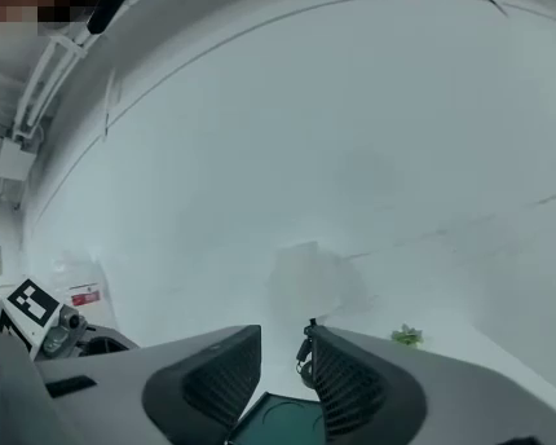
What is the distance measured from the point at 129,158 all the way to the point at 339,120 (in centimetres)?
106.7

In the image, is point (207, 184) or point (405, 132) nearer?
point (405, 132)

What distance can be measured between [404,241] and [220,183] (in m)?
0.65

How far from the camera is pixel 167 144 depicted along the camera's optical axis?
81.9cm

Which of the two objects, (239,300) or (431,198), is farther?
(239,300)

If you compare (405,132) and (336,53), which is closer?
(405,132)

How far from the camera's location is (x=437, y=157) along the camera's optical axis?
48.1cm

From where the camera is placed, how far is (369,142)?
0.55 metres

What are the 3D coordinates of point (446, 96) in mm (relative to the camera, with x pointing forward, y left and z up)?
(470, -574, 445)

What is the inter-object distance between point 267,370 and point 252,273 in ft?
1.20

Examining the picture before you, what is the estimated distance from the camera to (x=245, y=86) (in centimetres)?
71.0

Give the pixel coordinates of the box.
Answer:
[277,428]

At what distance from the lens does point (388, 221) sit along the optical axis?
1.707 ft

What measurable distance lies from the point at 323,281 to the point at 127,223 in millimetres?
998

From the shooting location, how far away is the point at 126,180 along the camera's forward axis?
35.75 inches

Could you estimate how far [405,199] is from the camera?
0.51 m

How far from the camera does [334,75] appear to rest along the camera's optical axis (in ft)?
1.97

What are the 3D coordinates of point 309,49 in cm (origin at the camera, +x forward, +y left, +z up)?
(63.7, -11.8, 70.1)
